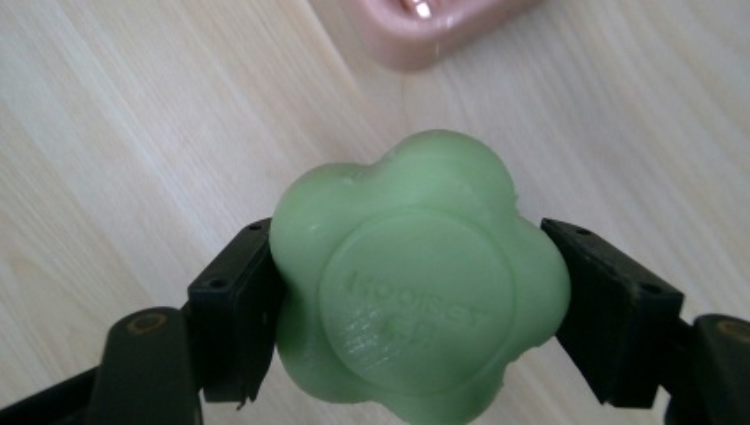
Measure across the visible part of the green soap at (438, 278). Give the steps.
Actual size ≈ 5.4 cm
Edge pixels: (278, 333), (551, 241)
Size in pixels = sqrt((551 - 278)^2 + (333 - 241)^2) = 288 px
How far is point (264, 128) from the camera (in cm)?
15.4
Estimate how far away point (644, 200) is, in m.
0.156
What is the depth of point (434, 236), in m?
0.063
